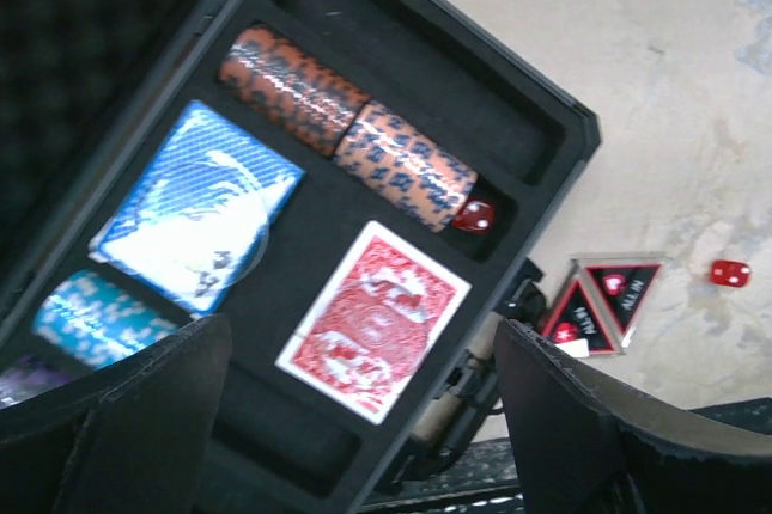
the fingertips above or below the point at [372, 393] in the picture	Above
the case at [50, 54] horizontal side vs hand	Left
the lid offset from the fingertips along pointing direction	0.139 m
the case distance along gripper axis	0.143 m
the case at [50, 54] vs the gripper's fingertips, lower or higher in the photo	Higher
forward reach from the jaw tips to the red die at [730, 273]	0.138 m
